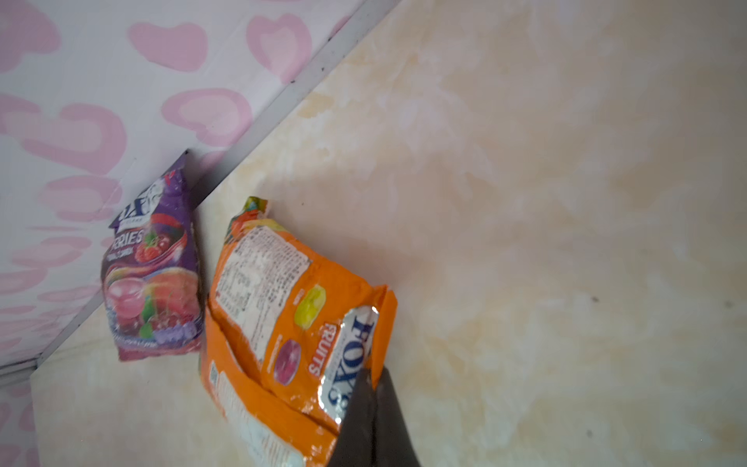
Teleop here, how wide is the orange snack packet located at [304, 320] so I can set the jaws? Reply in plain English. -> 63 mm
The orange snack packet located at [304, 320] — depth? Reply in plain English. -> I'd say 113 mm.
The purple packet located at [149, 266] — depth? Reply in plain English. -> It's 209 mm away.
